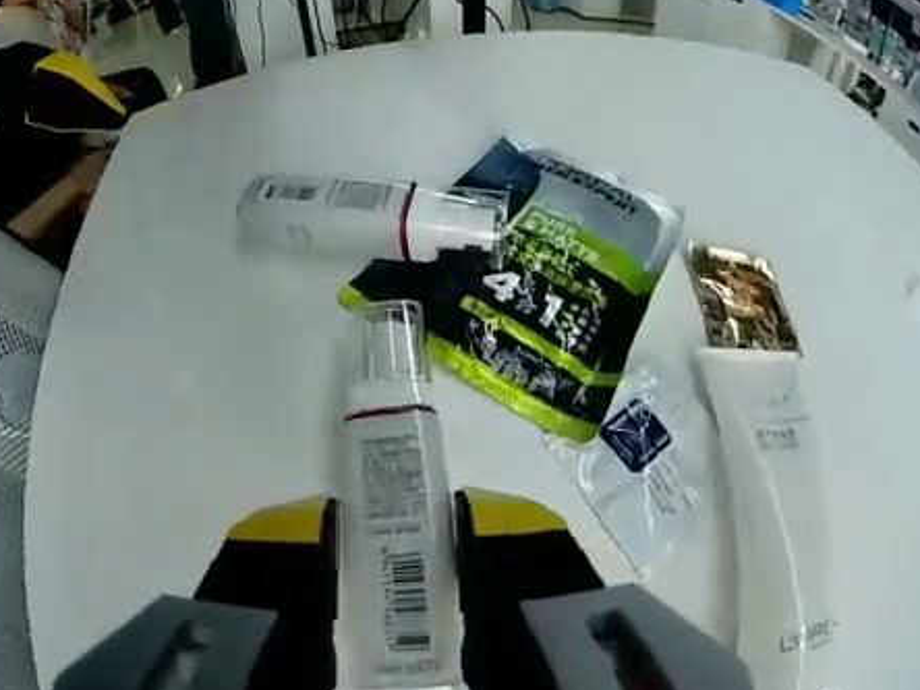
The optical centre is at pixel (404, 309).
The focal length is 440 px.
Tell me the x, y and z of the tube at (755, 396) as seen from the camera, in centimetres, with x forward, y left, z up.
[12.8, -14.1, -3.7]
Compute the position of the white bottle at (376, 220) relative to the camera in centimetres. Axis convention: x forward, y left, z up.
[17.4, 0.9, 3.3]
